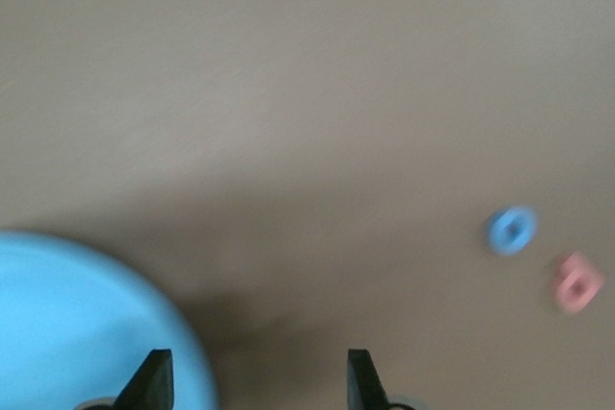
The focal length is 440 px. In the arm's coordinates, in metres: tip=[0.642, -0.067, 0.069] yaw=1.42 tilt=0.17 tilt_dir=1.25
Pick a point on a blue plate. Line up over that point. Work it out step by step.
Blue plate: at (37, 325)
Where the gripper would land: (244, 298)
Offset right in the image ≈ -0.105 m
Offset up in the image ≈ -0.004 m
Image right, in the arm's axes = (cos(yaw), sin(yaw)) = (cos(1.42), sin(1.42)) = (0.150, 0.989)
Image up, in the arm's axes = (-sin(yaw), cos(yaw)) = (-0.989, 0.150)
Move = offset right × image right + offset up × image up = -0.105 × (0.150, 0.989) + (-0.004) × (-0.989, 0.150) = (-0.012, -0.104) m
New position = tip + move = (0.642, -0.067) + (-0.012, -0.104) = (0.630, -0.171) m
Distance to move = √((-0.012)² + (-0.104)²) = 0.105 m
Already lined up (within 0.02 m)? 0.105 ≥ 0.02, so no
